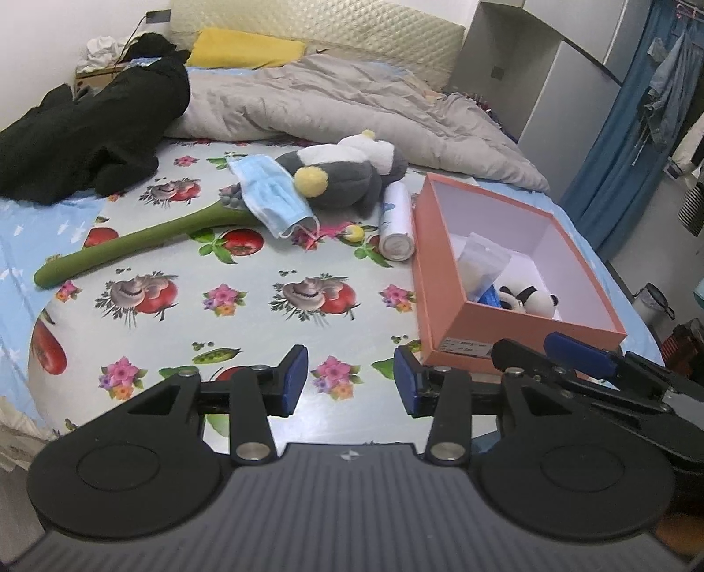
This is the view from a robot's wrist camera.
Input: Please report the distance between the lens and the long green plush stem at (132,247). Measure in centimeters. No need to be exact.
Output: 42 cm
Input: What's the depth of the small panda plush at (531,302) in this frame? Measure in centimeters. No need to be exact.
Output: 49 cm
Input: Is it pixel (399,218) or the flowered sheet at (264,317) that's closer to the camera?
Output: The flowered sheet at (264,317)
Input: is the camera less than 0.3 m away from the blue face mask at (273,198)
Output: No
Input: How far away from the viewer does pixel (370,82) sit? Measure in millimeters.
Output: 1042 mm
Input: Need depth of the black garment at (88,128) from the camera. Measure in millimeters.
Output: 428 mm
